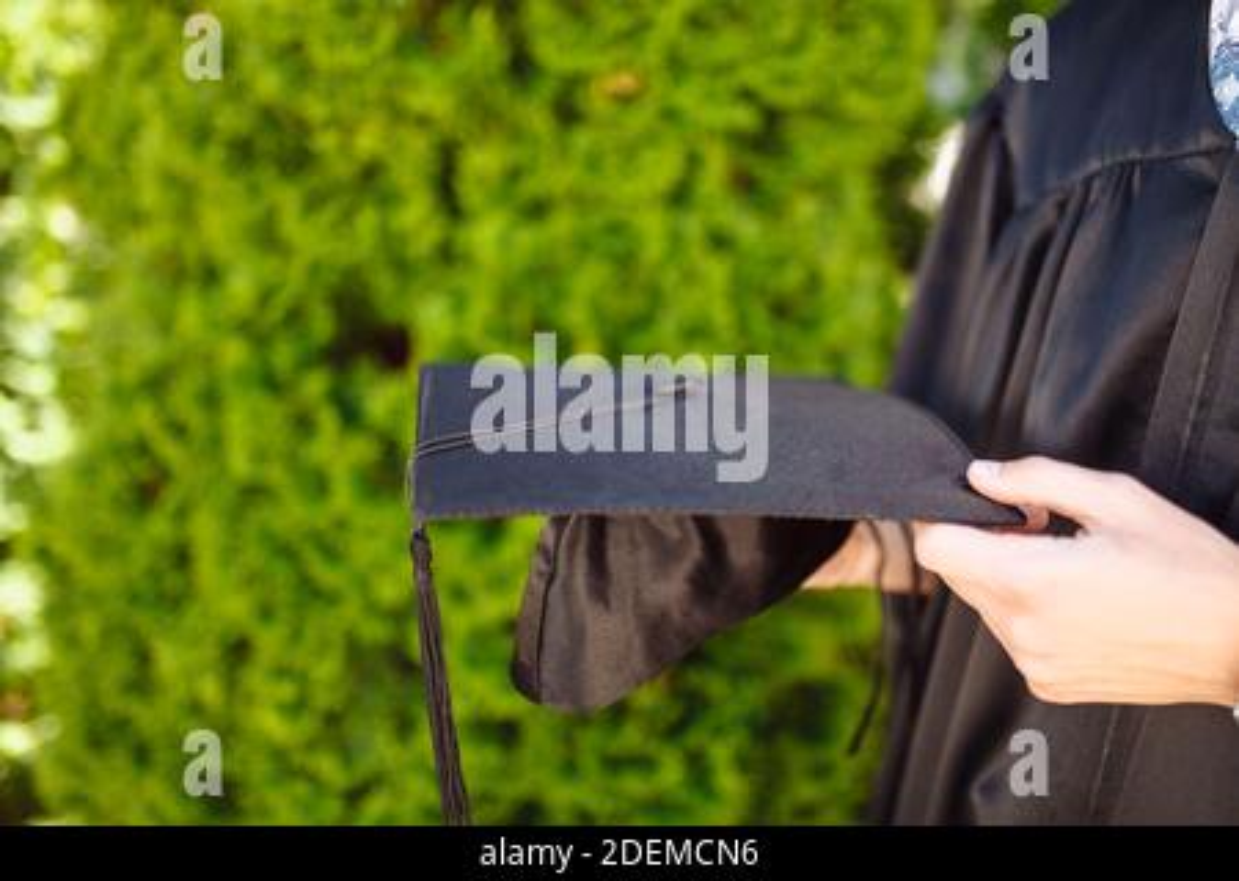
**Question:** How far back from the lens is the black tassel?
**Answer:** About 589 mm

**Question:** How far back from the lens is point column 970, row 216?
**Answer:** About 795 mm

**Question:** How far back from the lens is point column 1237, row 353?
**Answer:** About 582 mm

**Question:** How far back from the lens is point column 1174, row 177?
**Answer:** About 618 mm

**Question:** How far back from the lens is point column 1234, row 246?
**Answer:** About 582 mm

